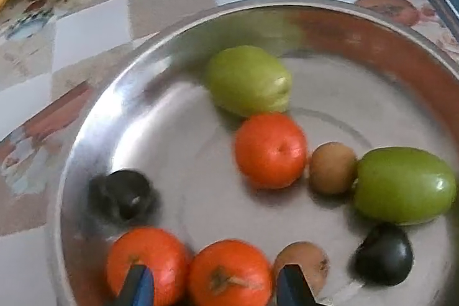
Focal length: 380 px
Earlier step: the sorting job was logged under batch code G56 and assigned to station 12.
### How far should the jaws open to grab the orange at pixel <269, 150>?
3.6 cm

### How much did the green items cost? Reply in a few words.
Can't tell from the photo.

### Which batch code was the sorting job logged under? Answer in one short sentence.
The job was logged under batch code G56.

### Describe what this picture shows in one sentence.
A shiny metal dish on a patterned surface holds several orange, green, brown and black items that look like fruit, with dark gripper tips at the bottom edge.

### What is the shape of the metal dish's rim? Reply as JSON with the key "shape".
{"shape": "round"}

